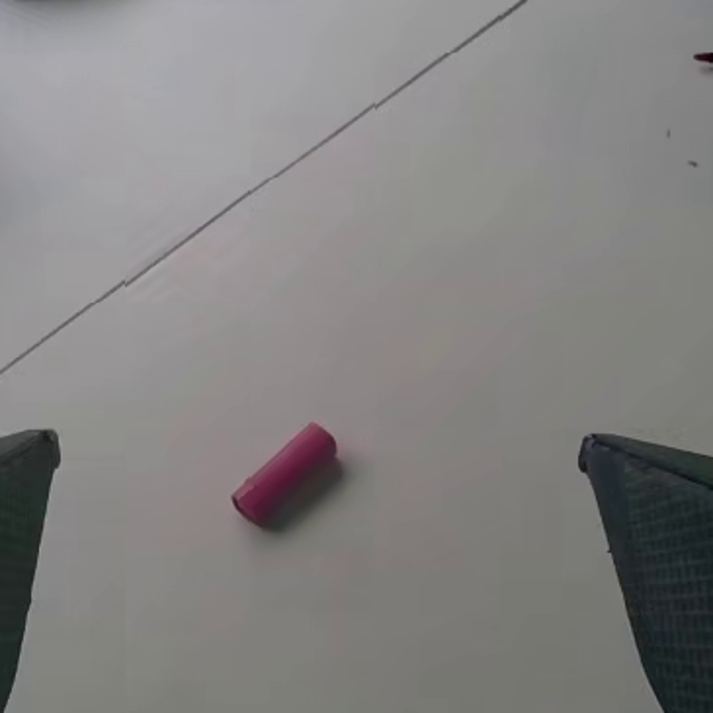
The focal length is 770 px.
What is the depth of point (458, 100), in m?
0.31
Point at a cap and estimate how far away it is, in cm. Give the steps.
Location: (284, 473)
Edge pixels: (241, 515), (330, 432)
Apparent size = √((330 - 241)² + (515 - 432)²) = 122 px
Physical size ≈ 3.4 cm
Depth = focal length × physical size / apparent size = 770 × 3.4 / 122 = 21.5 cm
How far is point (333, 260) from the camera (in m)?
0.27
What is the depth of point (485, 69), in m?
0.32
